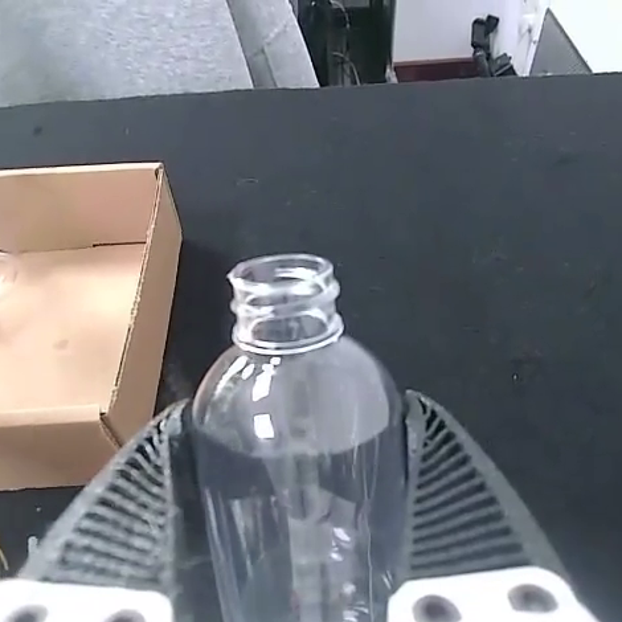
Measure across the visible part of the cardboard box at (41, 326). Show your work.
Physical size: about 14.9 cm
Edge pixels: (15, 487), (68, 169)
Size in pixels = sqrt((68 - 15)^2 + (487 - 169)^2) = 322 px
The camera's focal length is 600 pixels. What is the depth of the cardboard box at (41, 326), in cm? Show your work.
Depth = focal length * physical size / size in pixels = 600 * 14.9 / 322 = 27.8 cm
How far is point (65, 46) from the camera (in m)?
0.459
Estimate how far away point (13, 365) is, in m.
0.285
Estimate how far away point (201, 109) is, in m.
0.402
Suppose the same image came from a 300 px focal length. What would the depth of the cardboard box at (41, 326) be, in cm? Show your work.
Depth = focal length * physical size / size in pixels = 300 * 14.9 / 322 = 13.9 cm
